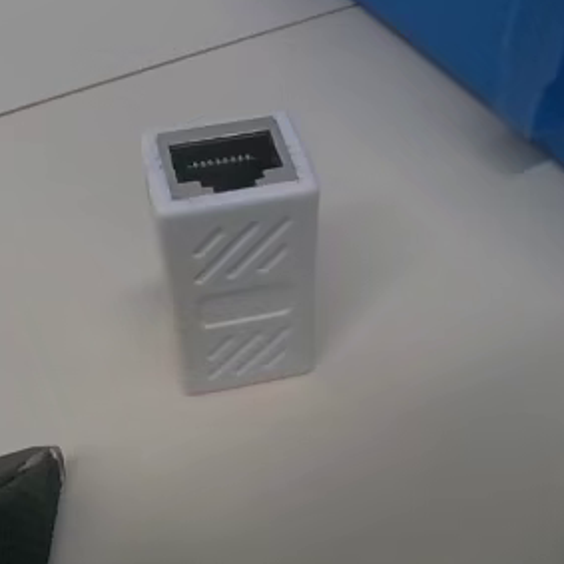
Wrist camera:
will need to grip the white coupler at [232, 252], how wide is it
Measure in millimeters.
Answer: 19 mm
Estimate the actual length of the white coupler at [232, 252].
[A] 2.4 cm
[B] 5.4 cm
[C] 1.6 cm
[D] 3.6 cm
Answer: D
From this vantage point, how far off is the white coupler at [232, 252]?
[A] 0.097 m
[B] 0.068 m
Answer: A
